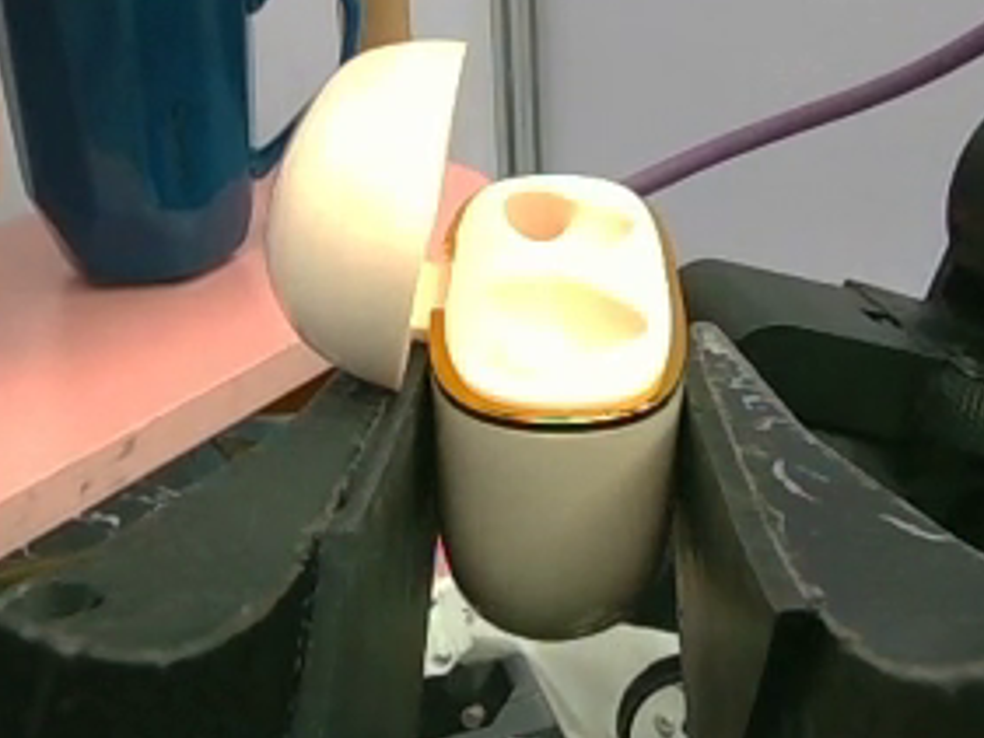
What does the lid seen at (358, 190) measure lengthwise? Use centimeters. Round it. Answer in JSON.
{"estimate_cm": 3}
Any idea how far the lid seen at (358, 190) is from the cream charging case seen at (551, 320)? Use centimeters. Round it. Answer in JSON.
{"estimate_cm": 2}
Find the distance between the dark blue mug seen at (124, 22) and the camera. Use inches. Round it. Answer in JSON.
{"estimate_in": 16}
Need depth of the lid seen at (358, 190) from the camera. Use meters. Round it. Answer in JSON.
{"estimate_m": 0.11}
